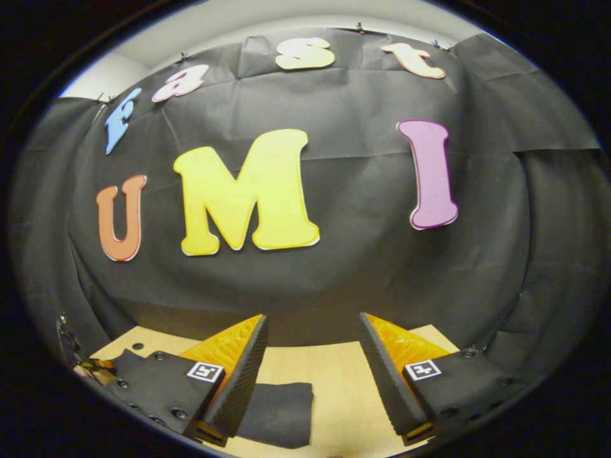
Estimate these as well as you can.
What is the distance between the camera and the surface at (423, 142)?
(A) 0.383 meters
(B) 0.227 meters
A

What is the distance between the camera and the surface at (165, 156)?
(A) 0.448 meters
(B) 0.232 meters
A

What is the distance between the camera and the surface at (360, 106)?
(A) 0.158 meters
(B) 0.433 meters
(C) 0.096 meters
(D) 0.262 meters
B

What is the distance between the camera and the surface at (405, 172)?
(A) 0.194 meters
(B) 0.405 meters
B

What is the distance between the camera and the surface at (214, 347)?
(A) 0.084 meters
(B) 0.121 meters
A

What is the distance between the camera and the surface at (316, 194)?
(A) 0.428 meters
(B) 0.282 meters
A

